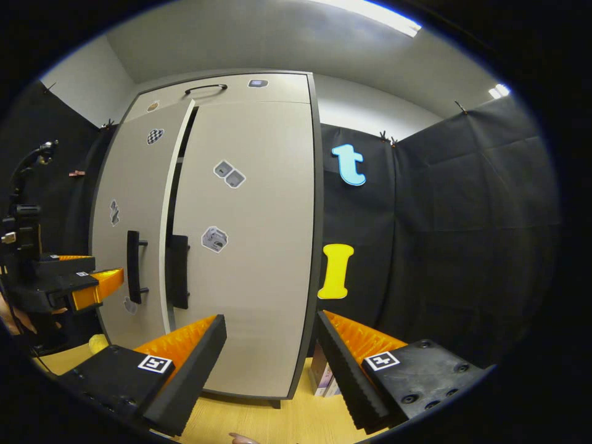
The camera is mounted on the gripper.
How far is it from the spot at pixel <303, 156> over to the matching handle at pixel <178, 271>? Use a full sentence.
The distance of the spot at pixel <303, 156> from the matching handle at pixel <178, 271> is about 30.8 centimeters.
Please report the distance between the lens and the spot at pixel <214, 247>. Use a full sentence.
The estimated depth of the spot at pixel <214, 247> from the camera is 29.9 centimeters.
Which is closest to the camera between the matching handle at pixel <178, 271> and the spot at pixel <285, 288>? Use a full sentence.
Looking at the matching handle at pixel <178, 271> and the spot at pixel <285, 288>, the camera sits closer to the matching handle at pixel <178, 271>.
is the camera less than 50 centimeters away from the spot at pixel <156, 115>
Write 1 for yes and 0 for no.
1
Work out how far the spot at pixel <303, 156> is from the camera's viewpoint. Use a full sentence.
In camera coordinates, the spot at pixel <303, 156> has a depth of 34.1 centimeters.
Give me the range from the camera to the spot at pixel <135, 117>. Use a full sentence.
The camera is separated from the spot at pixel <135, 117> by 32.7 centimeters.
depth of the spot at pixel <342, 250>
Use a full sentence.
The camera sees the spot at pixel <342, 250> at a depth of 102.8 centimeters.
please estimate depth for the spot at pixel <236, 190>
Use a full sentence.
From the viewpoint of this photo, the spot at pixel <236, 190> is 31.5 centimeters away.
